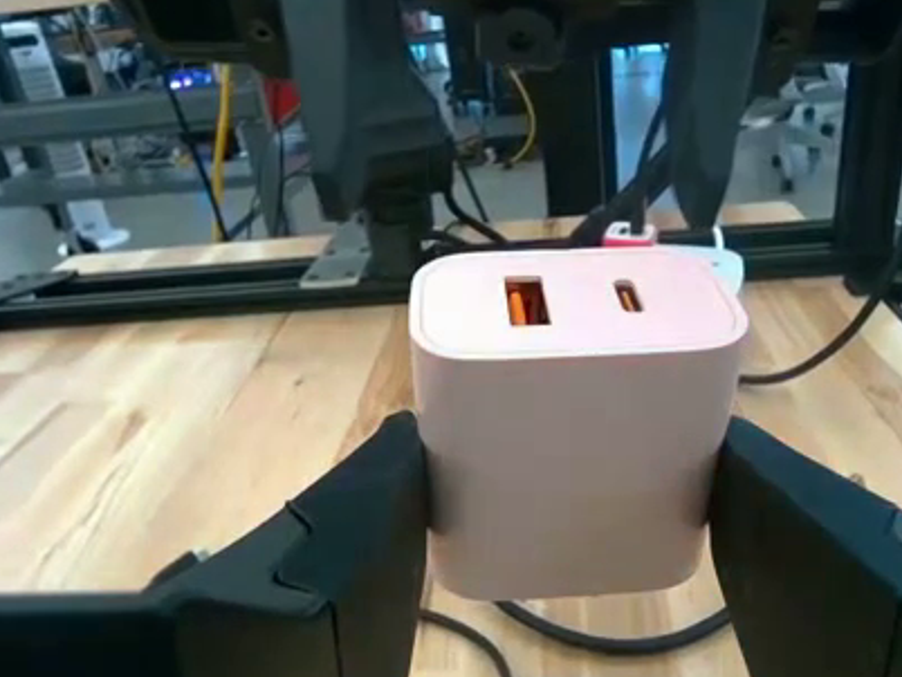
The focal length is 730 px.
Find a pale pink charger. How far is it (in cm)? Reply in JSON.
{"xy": [577, 422], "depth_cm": 9.2}
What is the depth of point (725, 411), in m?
0.093
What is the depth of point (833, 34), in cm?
17.7
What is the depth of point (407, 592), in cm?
8.4
